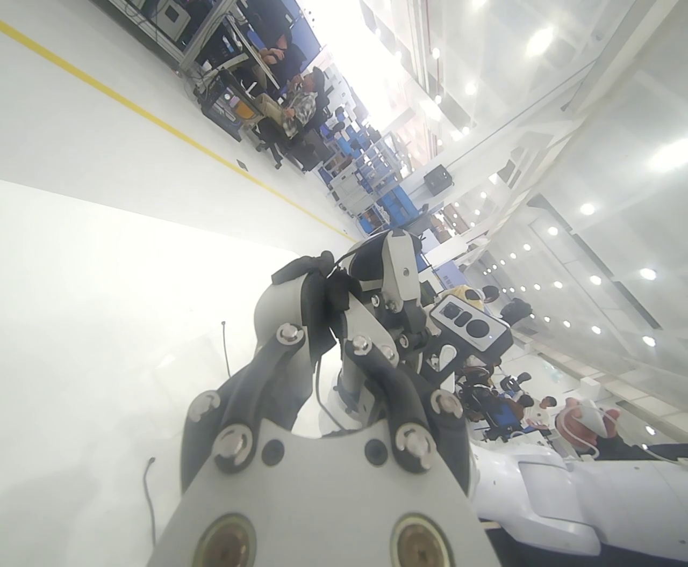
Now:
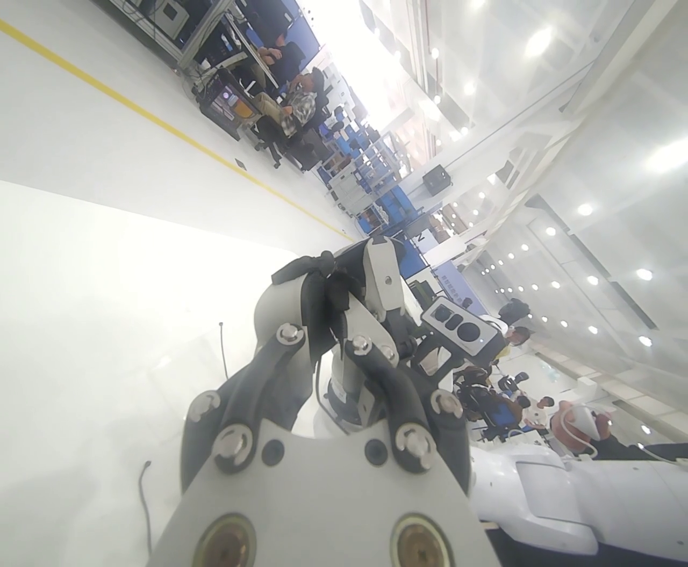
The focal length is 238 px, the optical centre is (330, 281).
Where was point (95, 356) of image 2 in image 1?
[100, 354]
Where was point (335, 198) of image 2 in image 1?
[336, 198]
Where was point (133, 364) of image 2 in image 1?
[137, 363]
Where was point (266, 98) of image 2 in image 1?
[267, 99]
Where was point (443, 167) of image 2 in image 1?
[444, 167]
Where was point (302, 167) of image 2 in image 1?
[303, 168]
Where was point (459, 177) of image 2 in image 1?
[460, 177]
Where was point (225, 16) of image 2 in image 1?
[226, 18]
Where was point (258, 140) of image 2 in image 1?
[259, 141]
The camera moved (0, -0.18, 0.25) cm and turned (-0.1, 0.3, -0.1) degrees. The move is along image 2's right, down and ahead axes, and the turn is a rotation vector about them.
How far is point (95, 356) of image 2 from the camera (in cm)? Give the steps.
Match in image 1: (100, 354)
Lens distortion: small
With the camera's turn undone = (100, 354) rotated by (0.1, -0.3, 0.1) degrees = (98, 354)
Parallax in x = 98 - 95 = 3 px, too small to triangulate
Depth: about 25.6 cm
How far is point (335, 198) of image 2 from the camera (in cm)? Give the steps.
Match in image 1: (336, 198)
Lens distortion: small
With the camera's turn undone = (336, 198) rotated by (0.1, -0.3, 0.1) degrees = (335, 198)
Parallax in x = 335 - 335 = 0 px, too small to triangulate
Depth: about 579.2 cm
